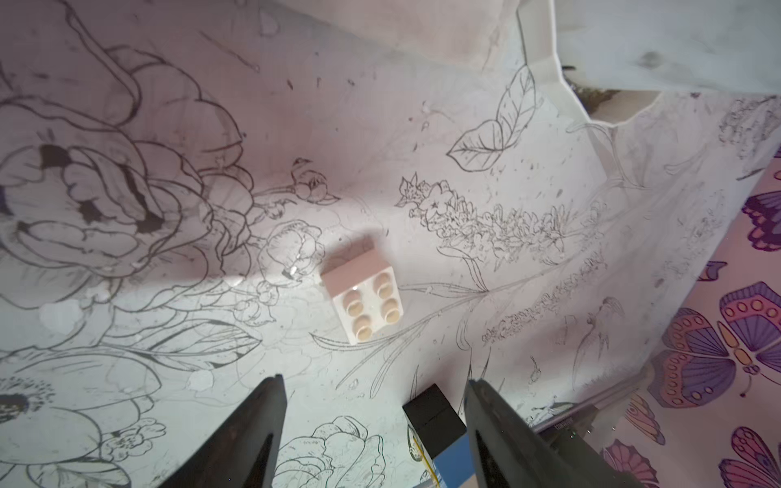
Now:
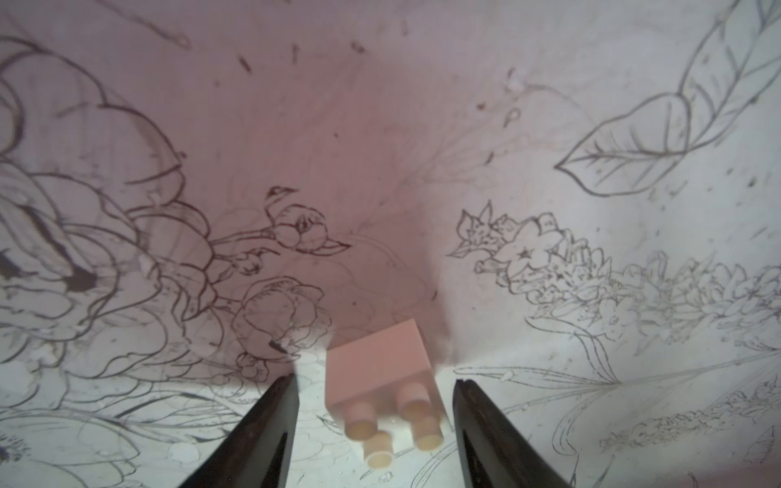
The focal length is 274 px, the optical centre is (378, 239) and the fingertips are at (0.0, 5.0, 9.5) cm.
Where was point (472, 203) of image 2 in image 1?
[407, 173]
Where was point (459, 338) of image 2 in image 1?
[401, 262]
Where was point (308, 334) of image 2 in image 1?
[309, 263]
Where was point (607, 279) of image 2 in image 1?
[475, 221]
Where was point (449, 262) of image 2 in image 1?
[395, 210]
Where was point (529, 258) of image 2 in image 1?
[437, 207]
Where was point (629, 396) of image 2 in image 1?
[494, 300]
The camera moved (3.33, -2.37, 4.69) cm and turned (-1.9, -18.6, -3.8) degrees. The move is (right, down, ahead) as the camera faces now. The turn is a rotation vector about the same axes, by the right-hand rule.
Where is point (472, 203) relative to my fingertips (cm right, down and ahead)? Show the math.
In image 1: (407, 173)
Lens distortion: small, but non-square pixels can throw off triangulation
Estimated depth ≈ 7.9 cm
Right of the camera = (x - centre x) · depth / focal length = (472 - 378) · 7.9 / 274 = 2.7 cm
Down from the camera = (y - centre y) · depth / focal length = (203 - 239) · 7.9 / 274 = -1.0 cm
Offset = (right, down, depth) - fingertips = (2.7, -1.0, 7.9) - (0.0, 5.0, 9.5) = (2.7, -6.0, -1.6) cm
Between the fingers? no
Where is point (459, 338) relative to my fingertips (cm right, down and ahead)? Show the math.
In image 1: (401, 262)
Lens distortion: small
With the camera's turn undone = (401, 262) rotated by (1.9, 18.6, 3.8) degrees = (495, 259)
Parallax in y = 259 - 338 = -79 px
Pixels from centre = 259 - 239 = 20 px
Depth = (focal length · move down - pixels from centre · move ahead) / parallax = (274 · (-2.37) - 20 · 4.69) / (-79) = (-649.38 - 93.8) / (-79) = -743.18 / (-79) = 9.4 cm
Right of the camera ≈ 2.8 cm
Down from the camera ≈ 3.2 cm
Offset = (right, down, depth) - fingertips = (2.8, 3.2, 9.4) - (0.0, 5.0, 9.5) = (2.8, -1.8, -0.1) cm
Between the fingers? maybe
